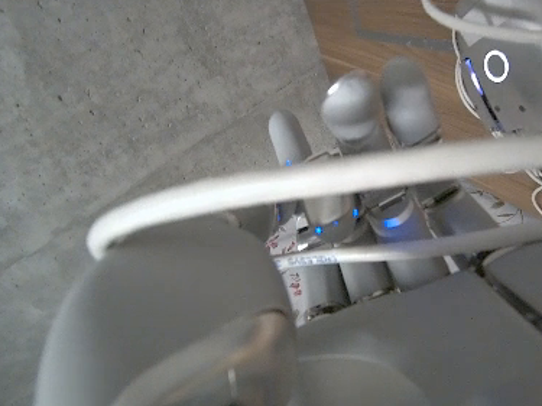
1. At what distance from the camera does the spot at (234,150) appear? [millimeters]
947 mm
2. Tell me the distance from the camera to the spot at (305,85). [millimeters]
939 mm
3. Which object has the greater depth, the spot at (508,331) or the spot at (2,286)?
the spot at (2,286)
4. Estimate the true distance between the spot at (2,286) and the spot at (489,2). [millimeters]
1075 mm
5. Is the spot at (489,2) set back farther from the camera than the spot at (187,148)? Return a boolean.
false
